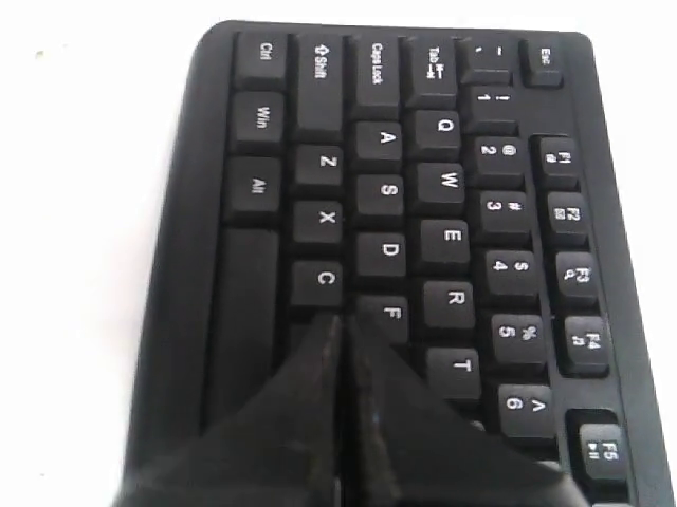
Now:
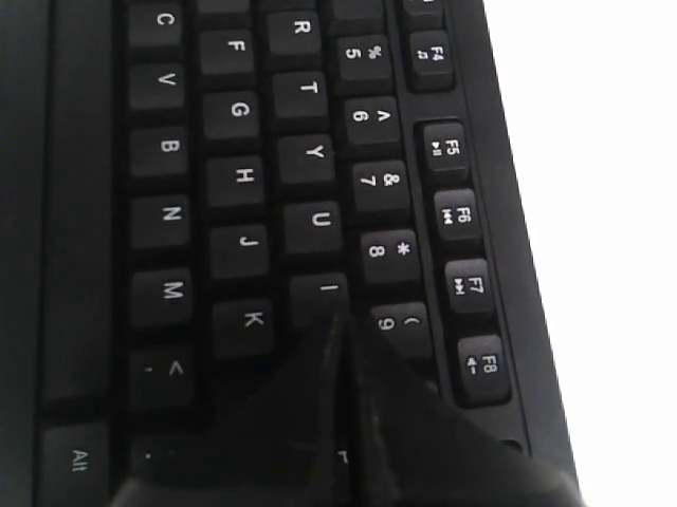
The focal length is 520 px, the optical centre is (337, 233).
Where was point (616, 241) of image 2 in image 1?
out of view
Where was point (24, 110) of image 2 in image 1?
[184, 359]
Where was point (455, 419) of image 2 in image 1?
on the gripper
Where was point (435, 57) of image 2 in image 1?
[589, 345]
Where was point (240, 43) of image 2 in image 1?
[395, 310]
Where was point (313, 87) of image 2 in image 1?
[464, 365]
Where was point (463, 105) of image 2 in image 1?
[615, 397]
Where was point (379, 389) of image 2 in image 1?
on the gripper
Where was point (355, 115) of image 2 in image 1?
[506, 403]
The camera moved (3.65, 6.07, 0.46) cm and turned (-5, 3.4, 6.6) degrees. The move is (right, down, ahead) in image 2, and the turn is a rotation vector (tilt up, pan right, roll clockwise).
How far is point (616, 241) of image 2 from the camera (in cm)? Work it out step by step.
In image 1: out of view, so can't triangulate
Depth by eye ≈ 15.8 cm
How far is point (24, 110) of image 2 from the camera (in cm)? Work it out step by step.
In image 1: (184, 359)
Lens distortion: small
Without the rotation = (184, 359) rotated by (5, -3.4, -6.6) degrees = (166, 332)
Parallax in y = 332 − 110 = 222 px
Pixels from centre = 332 − 233 = 99 px
Depth = (focal length × move down − pixels from centre × move ahead) / parallax = (520 × 6.07 − 99 × 0.46) / 222 = (3156.4 − 45.54) / 222 = 3110.86 / 222 = 14.0 cm
